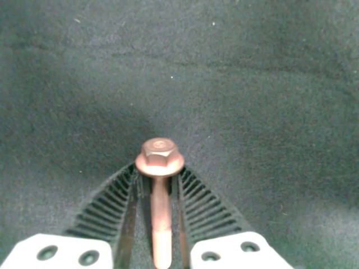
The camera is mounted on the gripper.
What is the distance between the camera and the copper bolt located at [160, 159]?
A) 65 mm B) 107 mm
B
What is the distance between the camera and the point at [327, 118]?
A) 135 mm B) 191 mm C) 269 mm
A
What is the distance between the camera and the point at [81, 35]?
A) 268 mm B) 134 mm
B
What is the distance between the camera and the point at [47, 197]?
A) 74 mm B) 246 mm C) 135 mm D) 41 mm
C
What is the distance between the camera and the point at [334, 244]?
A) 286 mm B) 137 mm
B
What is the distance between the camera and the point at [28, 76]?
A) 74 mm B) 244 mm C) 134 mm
C
